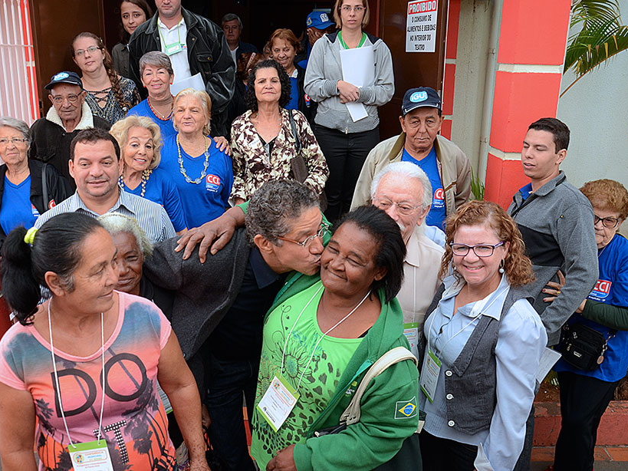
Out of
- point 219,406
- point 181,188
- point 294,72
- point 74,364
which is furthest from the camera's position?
point 294,72

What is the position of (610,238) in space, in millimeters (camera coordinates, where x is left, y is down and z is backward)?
(-1801, 16, -3354)

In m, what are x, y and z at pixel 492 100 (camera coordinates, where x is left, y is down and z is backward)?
(-1.52, -1.15, -4.69)

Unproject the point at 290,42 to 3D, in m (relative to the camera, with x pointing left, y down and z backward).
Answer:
(0.24, -1.94, -5.52)

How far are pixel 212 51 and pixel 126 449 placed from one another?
370 cm

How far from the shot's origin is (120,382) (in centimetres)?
207

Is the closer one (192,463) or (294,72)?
(192,463)

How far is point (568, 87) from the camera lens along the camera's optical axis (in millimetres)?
5421

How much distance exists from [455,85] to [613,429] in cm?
343

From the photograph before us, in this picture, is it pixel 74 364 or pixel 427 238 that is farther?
pixel 427 238

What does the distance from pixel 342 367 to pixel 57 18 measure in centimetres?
441

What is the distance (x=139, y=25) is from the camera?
15.8 ft

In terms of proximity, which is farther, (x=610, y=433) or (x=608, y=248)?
(x=610, y=433)

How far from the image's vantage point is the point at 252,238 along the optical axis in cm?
252

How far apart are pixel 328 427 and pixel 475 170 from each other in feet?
12.8

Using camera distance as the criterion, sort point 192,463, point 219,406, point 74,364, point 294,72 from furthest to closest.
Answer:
1. point 294,72
2. point 219,406
3. point 192,463
4. point 74,364

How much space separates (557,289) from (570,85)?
3.25 metres

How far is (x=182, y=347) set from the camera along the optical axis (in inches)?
103

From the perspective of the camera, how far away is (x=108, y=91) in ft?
15.0

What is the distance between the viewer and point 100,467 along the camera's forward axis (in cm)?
206

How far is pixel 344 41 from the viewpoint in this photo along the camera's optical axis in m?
4.97

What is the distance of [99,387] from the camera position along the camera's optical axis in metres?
2.03

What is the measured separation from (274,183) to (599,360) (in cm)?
224
